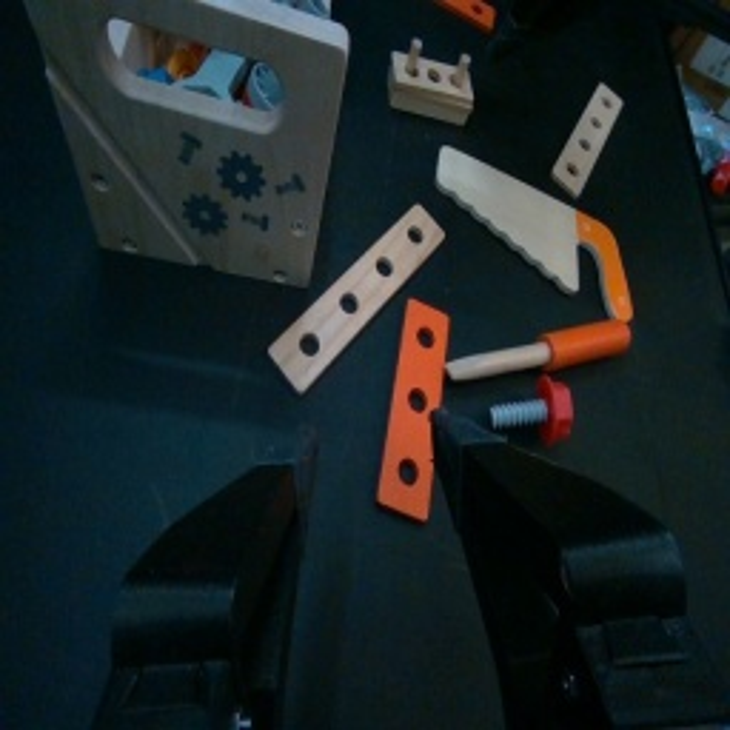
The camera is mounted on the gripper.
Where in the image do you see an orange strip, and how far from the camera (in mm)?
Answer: column 417, row 406, 254 millimeters
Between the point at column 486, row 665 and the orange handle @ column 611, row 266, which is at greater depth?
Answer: orange handle @ column 611, row 266
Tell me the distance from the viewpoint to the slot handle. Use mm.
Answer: 235
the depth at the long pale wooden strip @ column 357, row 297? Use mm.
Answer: 266
